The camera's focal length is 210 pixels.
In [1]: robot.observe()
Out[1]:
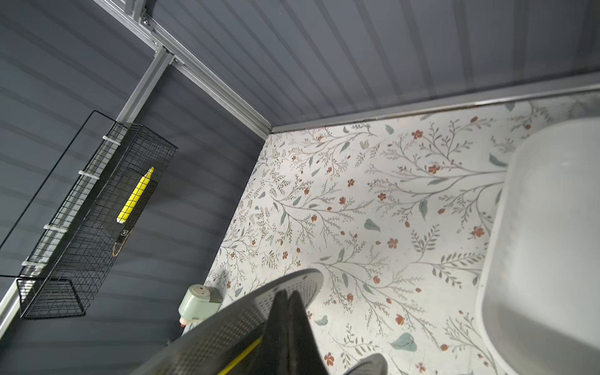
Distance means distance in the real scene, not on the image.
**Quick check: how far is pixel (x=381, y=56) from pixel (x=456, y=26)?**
approx. 10.9 cm

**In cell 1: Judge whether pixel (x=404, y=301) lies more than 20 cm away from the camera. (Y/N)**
Y

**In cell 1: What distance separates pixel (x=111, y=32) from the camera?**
approx. 51.0 cm

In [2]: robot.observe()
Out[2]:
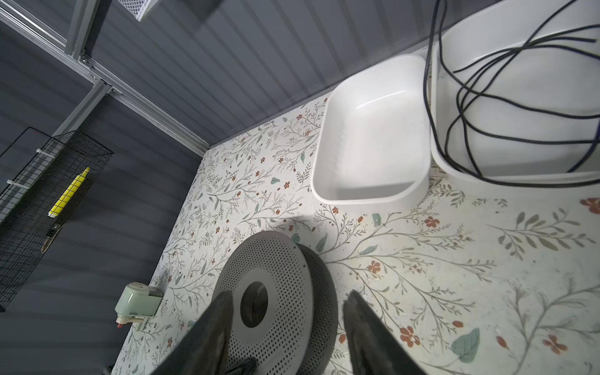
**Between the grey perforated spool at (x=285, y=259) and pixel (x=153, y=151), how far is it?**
approx. 72.7 cm

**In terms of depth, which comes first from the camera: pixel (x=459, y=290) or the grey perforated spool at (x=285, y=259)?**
pixel (x=459, y=290)

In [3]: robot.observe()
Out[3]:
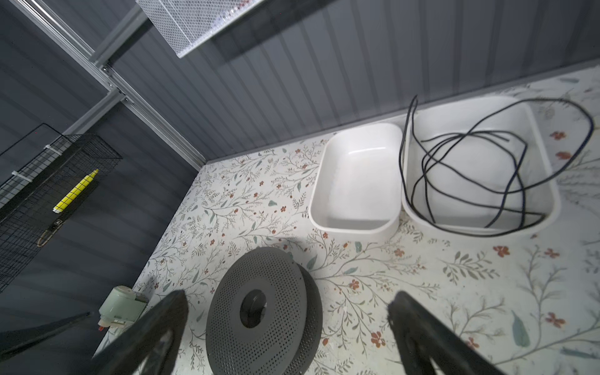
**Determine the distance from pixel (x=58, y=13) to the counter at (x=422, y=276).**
approx. 107.5 cm

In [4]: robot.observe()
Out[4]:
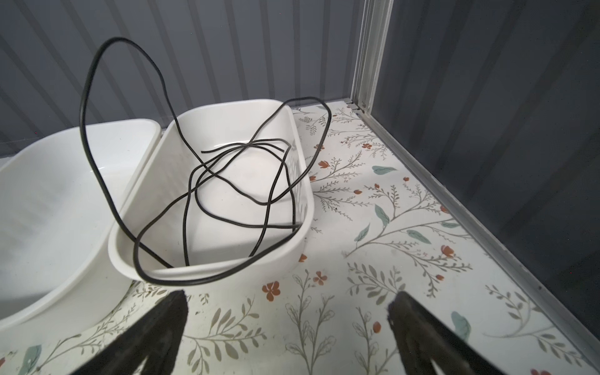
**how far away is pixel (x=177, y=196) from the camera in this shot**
approx. 24.8 cm

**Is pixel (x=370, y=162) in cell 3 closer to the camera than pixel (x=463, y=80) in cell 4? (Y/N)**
N

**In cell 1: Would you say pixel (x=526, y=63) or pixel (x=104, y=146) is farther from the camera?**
pixel (x=104, y=146)

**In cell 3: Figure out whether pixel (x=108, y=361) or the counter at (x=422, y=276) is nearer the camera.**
pixel (x=108, y=361)

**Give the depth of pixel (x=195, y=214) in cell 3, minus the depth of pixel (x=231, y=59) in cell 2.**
17.3 cm

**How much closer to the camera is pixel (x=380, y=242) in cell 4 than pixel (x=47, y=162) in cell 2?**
33.7 cm

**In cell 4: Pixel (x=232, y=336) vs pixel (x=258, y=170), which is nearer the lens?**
pixel (x=232, y=336)

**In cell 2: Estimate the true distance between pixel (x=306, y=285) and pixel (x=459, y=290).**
approx. 16.4 cm

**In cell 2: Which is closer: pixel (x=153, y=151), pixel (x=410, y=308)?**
pixel (x=410, y=308)

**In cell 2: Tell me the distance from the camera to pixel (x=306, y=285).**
approx. 26.0 cm

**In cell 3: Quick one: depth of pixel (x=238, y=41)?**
approx. 53.3 cm

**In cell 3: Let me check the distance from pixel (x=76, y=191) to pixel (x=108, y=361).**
approx. 64.9 cm

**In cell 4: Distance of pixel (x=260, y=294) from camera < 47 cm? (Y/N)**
Y

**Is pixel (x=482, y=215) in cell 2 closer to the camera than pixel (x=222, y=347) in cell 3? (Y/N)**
Y

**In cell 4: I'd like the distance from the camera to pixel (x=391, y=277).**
approx. 19.3 cm

